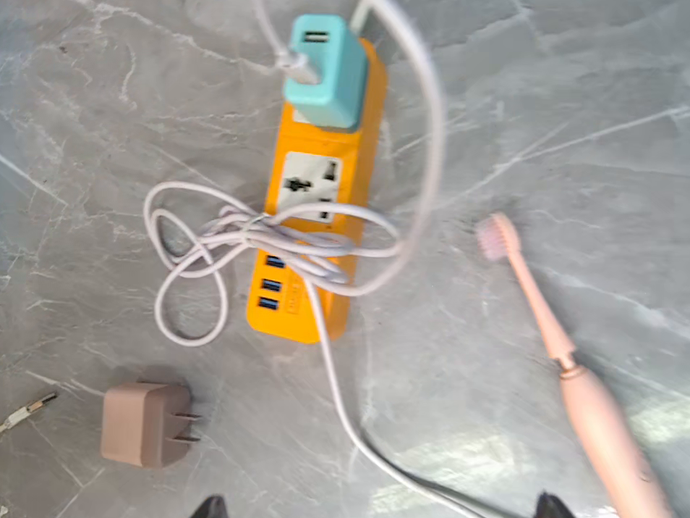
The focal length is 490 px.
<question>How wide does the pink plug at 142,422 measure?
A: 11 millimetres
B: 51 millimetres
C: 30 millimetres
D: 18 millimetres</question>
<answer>B</answer>
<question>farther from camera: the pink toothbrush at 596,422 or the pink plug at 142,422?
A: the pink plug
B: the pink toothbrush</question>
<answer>A</answer>
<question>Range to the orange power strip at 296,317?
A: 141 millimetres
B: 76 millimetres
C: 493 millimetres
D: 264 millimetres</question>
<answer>D</answer>
